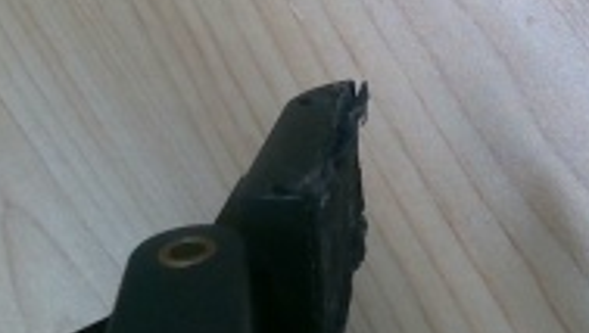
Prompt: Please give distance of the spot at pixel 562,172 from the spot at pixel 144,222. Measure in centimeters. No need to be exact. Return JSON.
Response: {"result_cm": 9}

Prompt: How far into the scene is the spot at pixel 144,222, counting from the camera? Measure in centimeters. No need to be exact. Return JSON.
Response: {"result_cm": 17}

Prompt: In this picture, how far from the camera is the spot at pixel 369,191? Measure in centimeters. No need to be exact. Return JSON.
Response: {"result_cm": 15}

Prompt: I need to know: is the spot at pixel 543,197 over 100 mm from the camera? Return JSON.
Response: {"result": true}

